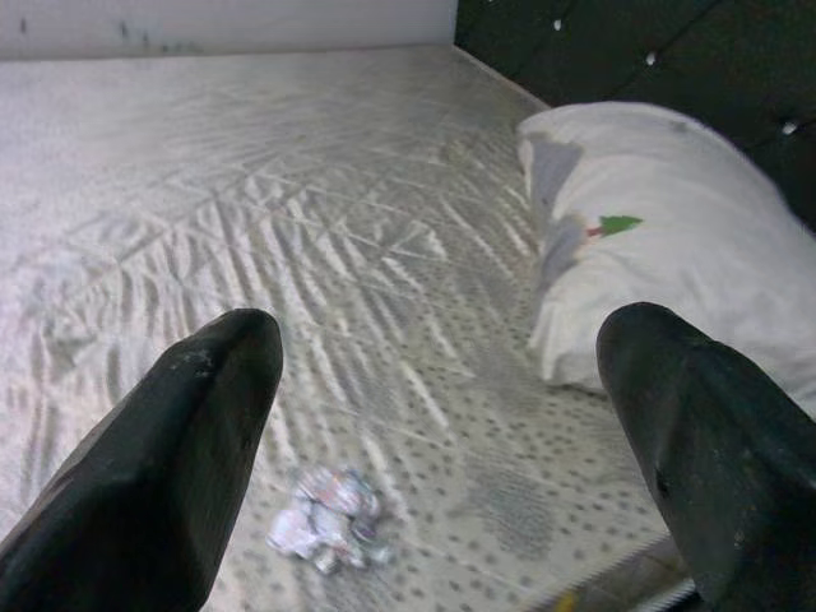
Edge to edge, the wrapper spans 0.091 m.
